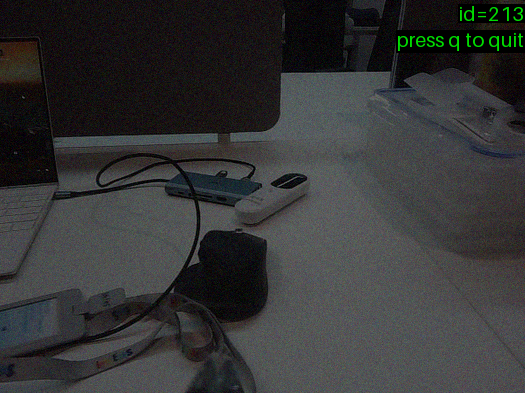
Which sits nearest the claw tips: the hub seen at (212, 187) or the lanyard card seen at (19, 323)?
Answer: the lanyard card
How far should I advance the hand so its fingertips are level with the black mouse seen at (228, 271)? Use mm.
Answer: approximately 199 mm
